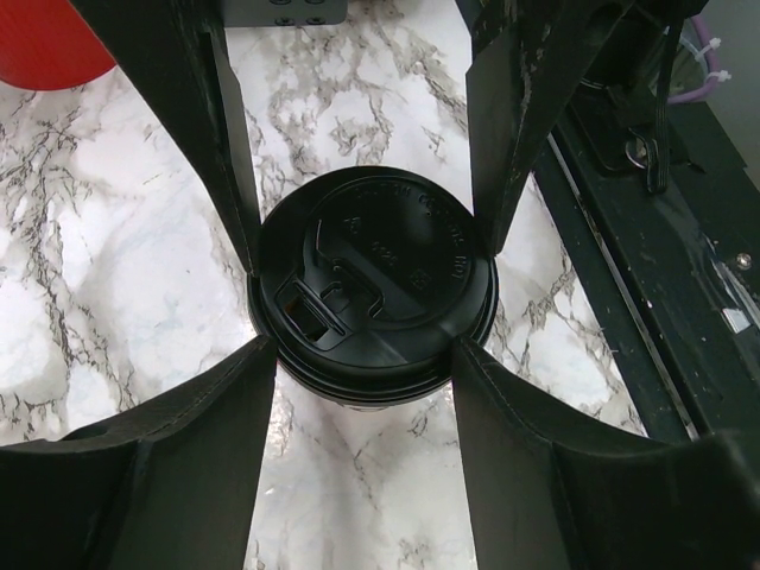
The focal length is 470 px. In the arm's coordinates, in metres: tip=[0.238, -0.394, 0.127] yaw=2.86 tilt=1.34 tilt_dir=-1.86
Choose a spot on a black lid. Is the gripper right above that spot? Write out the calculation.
Black lid: pixel (378, 272)
Spot straight below the gripper: (363, 349)
Offset right in the picture ≈ 0.004 m
Offset up in the picture ≈ 0.024 m
Picture right, in the arm's axes = (cos(yaw), sin(yaw)) = (cos(2.86), sin(2.86)) = (-0.961, 0.278)
Picture up, in the arm's axes = (-sin(yaw), cos(yaw)) = (-0.278, -0.961)
Move = offset right × picture right + offset up × picture up = 0.004 × (-0.961, 0.278) + 0.024 × (-0.278, -0.961) = (-0.011, -0.022) m
Goal = tip + move = (0.238, -0.394) + (-0.011, -0.022) = (0.227, -0.416) m
Distance to move = √((-0.011)² + (-0.022)²) = 0.025 m
Lined up (within 0.02 m)? 0.025 ≥ 0.02, so no
